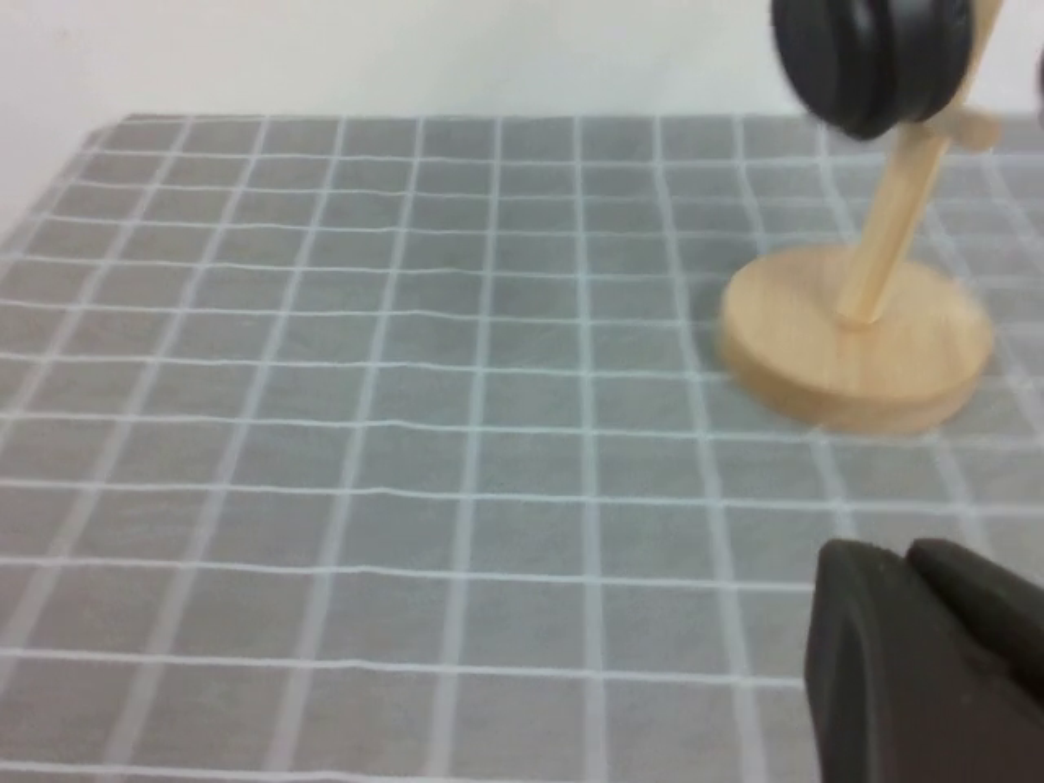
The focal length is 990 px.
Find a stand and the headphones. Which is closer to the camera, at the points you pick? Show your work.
Stand: pixel (850, 338), depth: about 44.5 cm
Headphones: pixel (871, 66), depth: about 34.0 cm
Depths: 34.0 < 44.5
Closer to the camera: headphones
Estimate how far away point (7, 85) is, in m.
0.679
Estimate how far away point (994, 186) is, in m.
0.579
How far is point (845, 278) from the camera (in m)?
0.453
